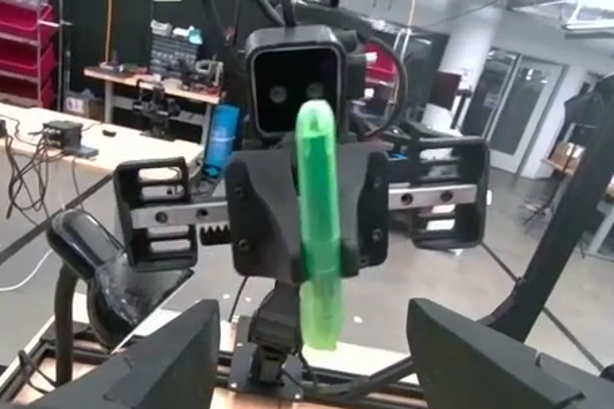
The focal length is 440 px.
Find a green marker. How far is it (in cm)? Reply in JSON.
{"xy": [315, 123], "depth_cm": 12.3}
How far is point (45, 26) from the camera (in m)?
3.917
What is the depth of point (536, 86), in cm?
477.3
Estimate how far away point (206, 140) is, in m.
4.092
